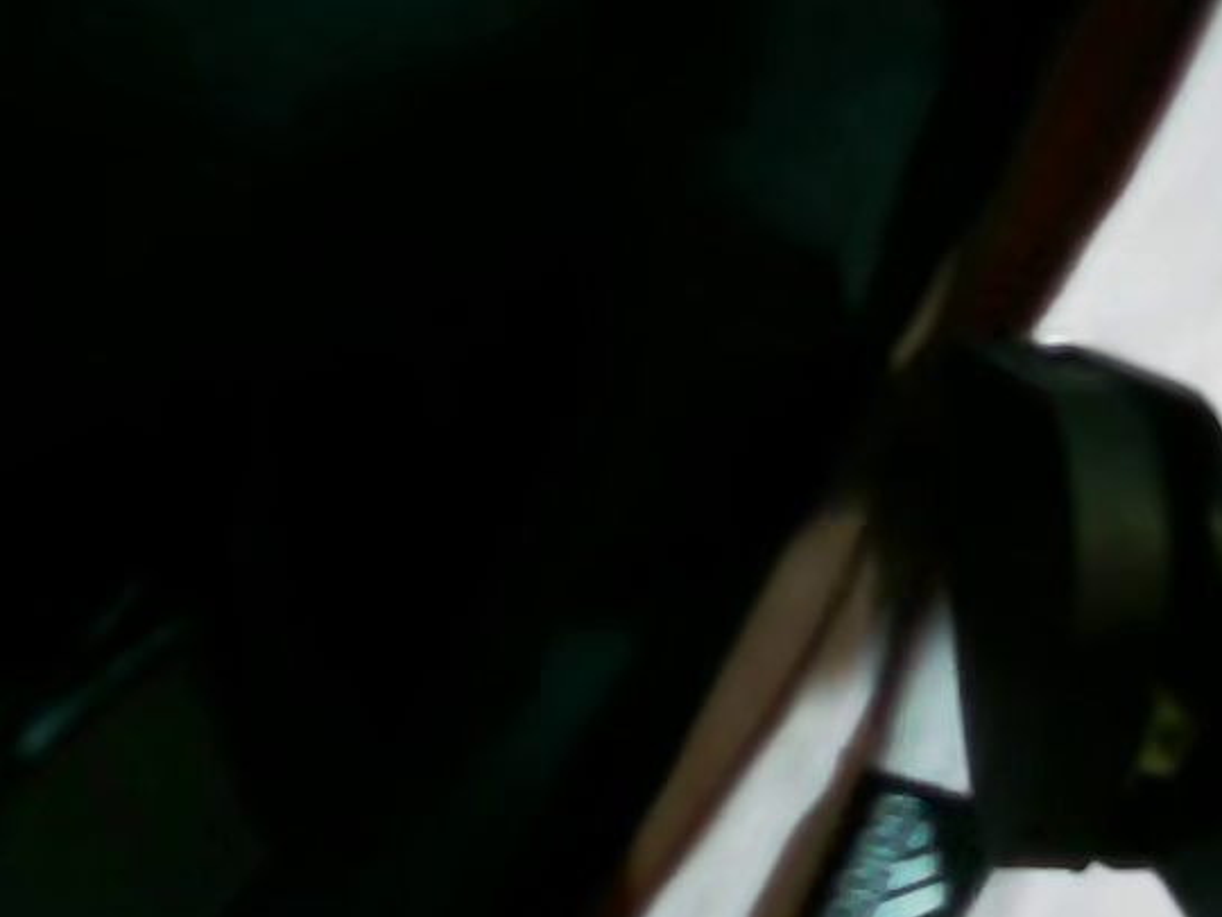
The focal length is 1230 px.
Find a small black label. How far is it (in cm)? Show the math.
Location: (901, 875)
Opposite edges: (829, 854), (965, 912)
Span in pixels = sqrt((965 - 829)^2 + (912 - 854)^2) = 148 px
Actual span ≈ 1.1 cm
Distance = focal length * actual span / span in pixels = 1230 * 1.1 / 148 = 9.1 cm
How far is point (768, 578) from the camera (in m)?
0.101
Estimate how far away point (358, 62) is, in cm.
9.6
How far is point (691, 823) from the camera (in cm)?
9.9
